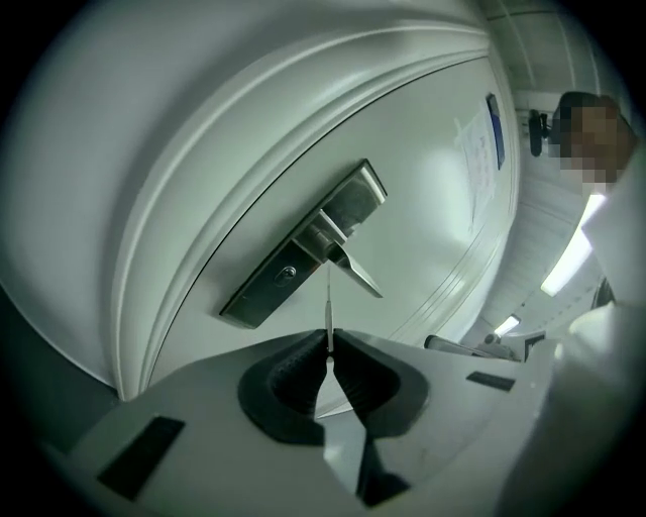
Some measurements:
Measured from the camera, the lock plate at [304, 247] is 20 cm away.
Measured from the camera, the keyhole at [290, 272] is 22 cm away.
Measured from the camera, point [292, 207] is 19 cm away.
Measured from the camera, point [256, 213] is 18 cm away.
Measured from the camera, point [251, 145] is 13 cm away.
